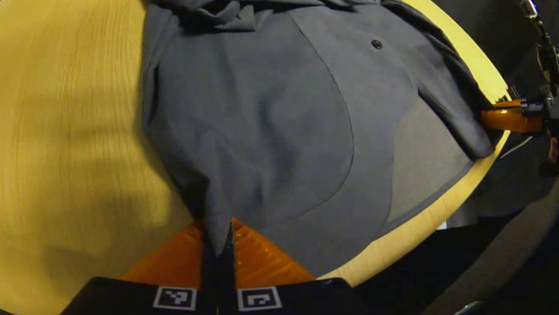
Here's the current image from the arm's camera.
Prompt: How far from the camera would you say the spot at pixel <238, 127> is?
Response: 17.7 centimetres.

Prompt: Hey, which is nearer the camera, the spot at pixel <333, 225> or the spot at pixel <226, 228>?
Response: The spot at pixel <226, 228>.

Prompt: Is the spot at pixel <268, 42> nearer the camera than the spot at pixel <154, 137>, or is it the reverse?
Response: The spot at pixel <154, 137>.

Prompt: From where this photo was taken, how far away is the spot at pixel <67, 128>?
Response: 13.8 centimetres.

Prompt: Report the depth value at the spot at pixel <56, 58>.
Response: 15.5 centimetres.

